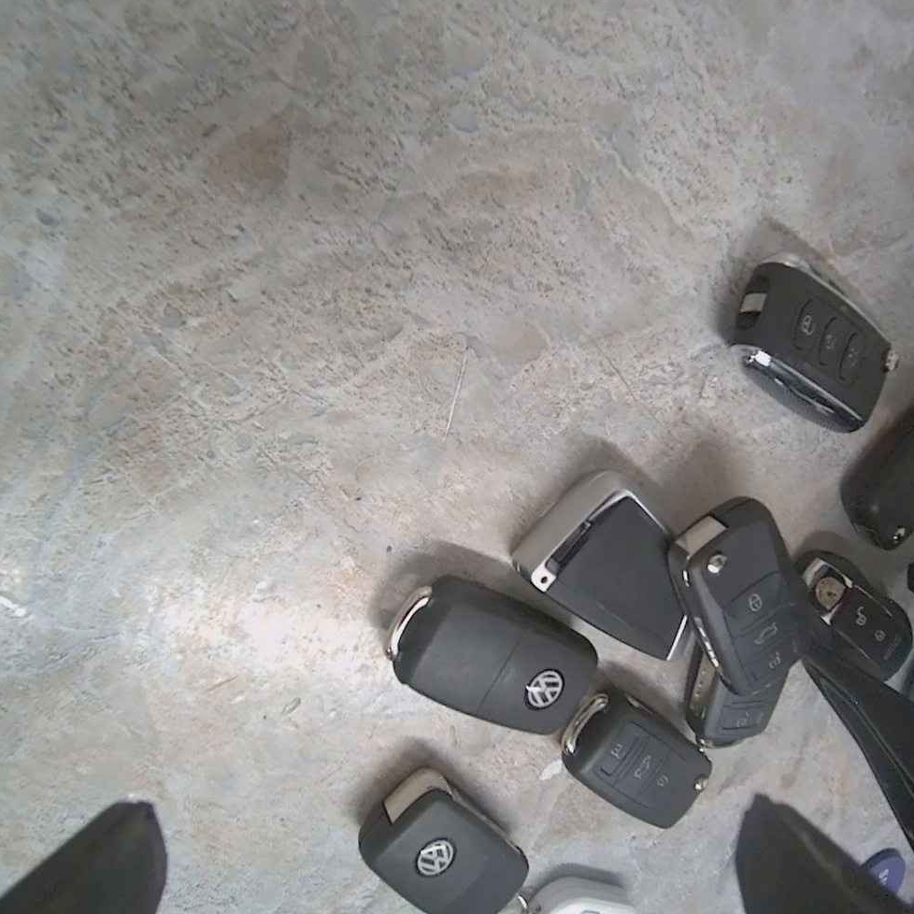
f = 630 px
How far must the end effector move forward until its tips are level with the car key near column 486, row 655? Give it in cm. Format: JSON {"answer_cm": 7.2}
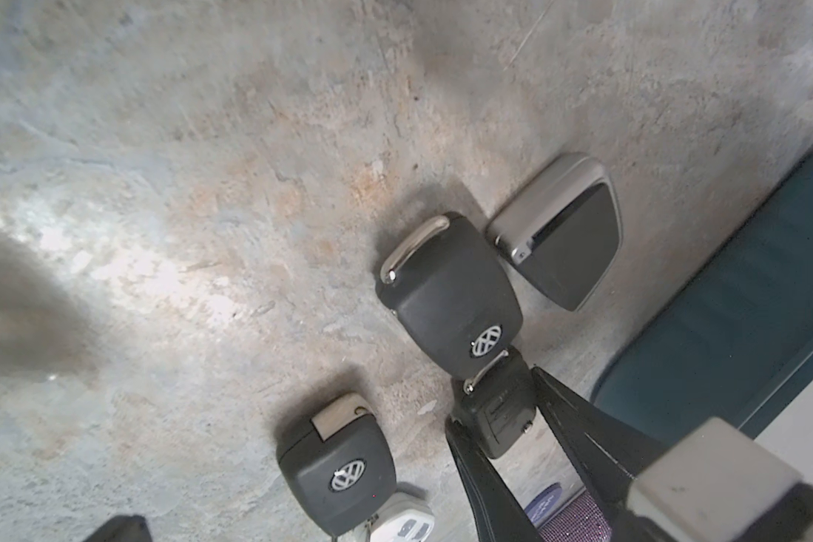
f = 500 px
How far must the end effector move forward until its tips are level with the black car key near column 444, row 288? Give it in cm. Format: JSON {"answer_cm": 5.2}
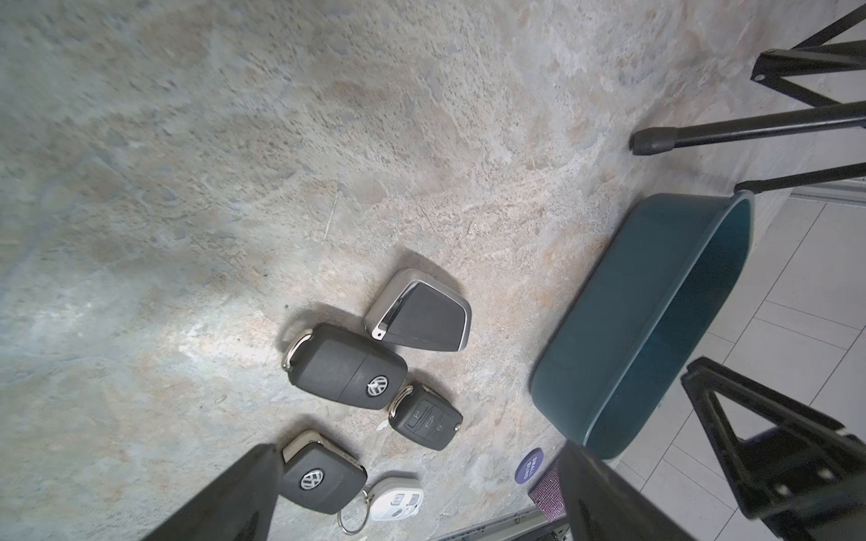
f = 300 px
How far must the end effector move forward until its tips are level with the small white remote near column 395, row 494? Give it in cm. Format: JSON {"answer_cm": 7.0}
